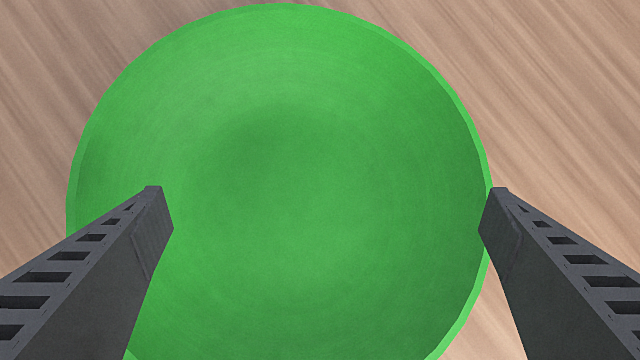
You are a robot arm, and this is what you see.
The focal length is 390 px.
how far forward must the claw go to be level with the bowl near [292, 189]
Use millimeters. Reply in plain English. To be level with the bowl near [292, 189], the gripper must still advance 43 mm.
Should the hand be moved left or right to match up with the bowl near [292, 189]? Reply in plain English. Relative to the end effector, the bowl near [292, 189] falls on the left.
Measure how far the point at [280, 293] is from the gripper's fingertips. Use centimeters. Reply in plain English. Measured at the fingertips, my distance to the point at [280, 293] is 5.9 cm.
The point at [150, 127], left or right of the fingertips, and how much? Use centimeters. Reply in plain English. I need to move sideways to line up with the point at [150, 127], and the move is 7.0 cm left.
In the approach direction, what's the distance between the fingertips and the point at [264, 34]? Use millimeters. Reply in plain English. Along the tool axis, the point at [264, 34] sits beyond the tool tip by 71 mm.
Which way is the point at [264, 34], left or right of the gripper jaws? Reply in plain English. The lateral correction needed for the point at [264, 34] is to the left.
